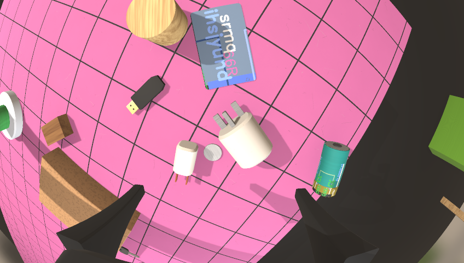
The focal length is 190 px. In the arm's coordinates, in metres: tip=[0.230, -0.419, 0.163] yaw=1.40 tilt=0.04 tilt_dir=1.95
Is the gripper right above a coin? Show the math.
Coin: pixel (212, 152)
Going straight down, the gripper lands at: (221, 141)
Offset right in the image: about -0.010 m
Offset up in the image: about -0.011 m
Image right, in the arm's axes = (cos(yaw), sin(yaw)) = (cos(1.40), sin(1.40)) = (0.170, 0.985)
Image up, in the arm's axes = (-sin(yaw), cos(yaw)) = (-0.985, 0.170)
Move = offset right * image right + offset up * image up = -0.010 * (0.170, 0.985) + (-0.011) * (-0.985, 0.170) = (0.009, -0.012) m
Goal = tip + move = (0.230, -0.419) + (0.009, -0.012) = (0.239, -0.431) m
Distance to move = sqrt(0.009^2 + (-0.012)^2) = 0.015 m
Lined up (within 0.02 m)? 0.015 < 0.02, so yes
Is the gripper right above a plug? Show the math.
Plug: pixel (243, 137)
Going straight down, the gripper lands at: (221, 141)
Offset right in the image: about 0.021 m
Offset up in the image: about 0.020 m
Image right, in the arm's axes = (cos(yaw), sin(yaw)) = (cos(1.40), sin(1.40)) = (0.170, 0.985)
Image up, in the arm's axes = (-sin(yaw), cos(yaw)) = (-0.985, 0.170)
Move = offset right * image right + offset up * image up = 0.021 * (0.170, 0.985) + 0.020 * (-0.985, 0.170) = (-0.016, 0.024) m
Goal = tip + move = (0.230, -0.419) + (-0.016, 0.024) = (0.214, -0.395) m
Distance to move = sqrt((-0.016)^2 + 0.024^2) = 0.029 m
Lined up (within 0.02 m)? 0.029 >= 0.02, so no
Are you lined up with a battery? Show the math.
Battery: pixel (330, 169)
Going straight down, the gripper lands at: (221, 141)
Offset right in the image: about 0.123 m
Offset up in the image: about -0.022 m
Image right, in the arm's axes = (cos(yaw), sin(yaw)) = (cos(1.40), sin(1.40)) = (0.170, 0.985)
Image up, in the arm's axes = (-sin(yaw), cos(yaw)) = (-0.985, 0.170)
Move = offset right * image right + offset up * image up = 0.123 * (0.170, 0.985) + (-0.022) * (-0.985, 0.170) = (0.043, 0.117) m
Goal = tip + move = (0.230, -0.419) + (0.043, 0.117) = (0.273, -0.302) m
Distance to move = sqrt(0.043^2 + 0.117^2) = 0.125 m
Lined up (within 0.02 m)? 0.125 >= 0.02, so no
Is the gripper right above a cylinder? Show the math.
Cylinder: pixel (157, 21)
Going straight down, the gripper lands at: (221, 141)
Offset right in the image: about -0.050 m
Offset up in the image: about 0.120 m
Image right, in the arm's axes = (cos(yaw), sin(yaw)) = (cos(1.40), sin(1.40)) = (0.170, 0.985)
Image up, in the arm's axes = (-sin(yaw), cos(yaw)) = (-0.985, 0.170)
Move = offset right * image right + offset up * image up = -0.050 * (0.170, 0.985) + 0.120 * (-0.985, 0.170) = (-0.127, -0.029) m
Goal = tip + move = (0.230, -0.419) + (-0.127, -0.029) = (0.103, -0.448) m
Distance to move = sqrt((-0.127)^2 + (-0.029)^2) = 0.130 m
Lined up (within 0.02 m)? 0.130 >= 0.02, so no
